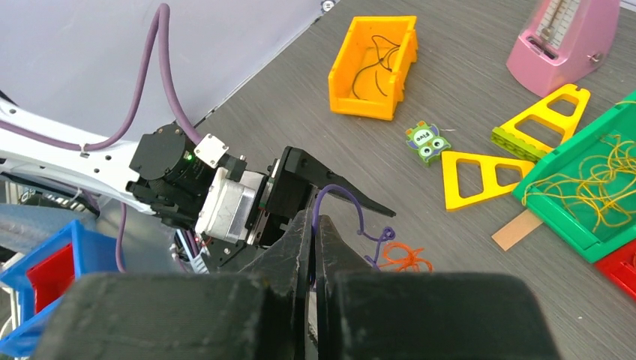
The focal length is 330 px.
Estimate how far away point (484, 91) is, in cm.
54.2
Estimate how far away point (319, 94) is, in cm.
67.0
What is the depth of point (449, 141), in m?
0.531
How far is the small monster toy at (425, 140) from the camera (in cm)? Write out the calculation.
Real size ≈ 6.4 cm
Opposite edges: (415, 127), (438, 157)
Size in pixels = √((438 - 415)² + (157 - 127)²) = 38 px
Distance from the camera = focal length · real size / size in pixels = 330 · 6.4 / 38 = 55.6 cm
